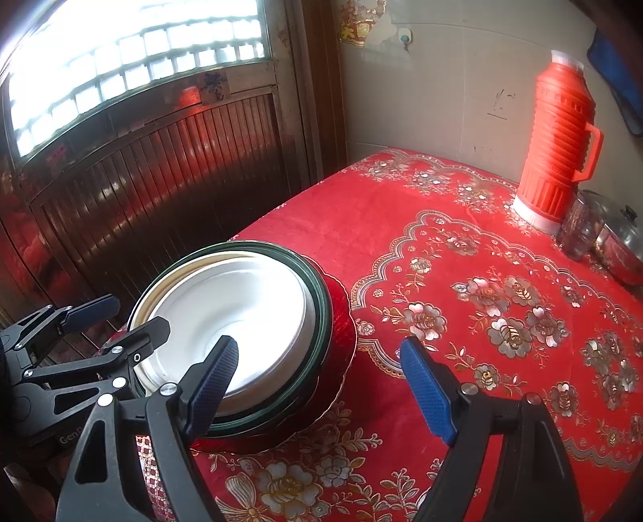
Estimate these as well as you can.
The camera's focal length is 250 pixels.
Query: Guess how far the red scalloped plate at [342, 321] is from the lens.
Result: 18.1 cm
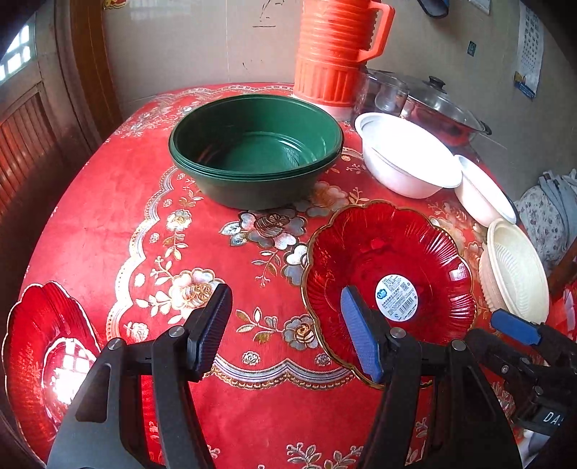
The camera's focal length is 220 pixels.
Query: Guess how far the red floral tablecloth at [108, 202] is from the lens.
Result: 21.5 cm
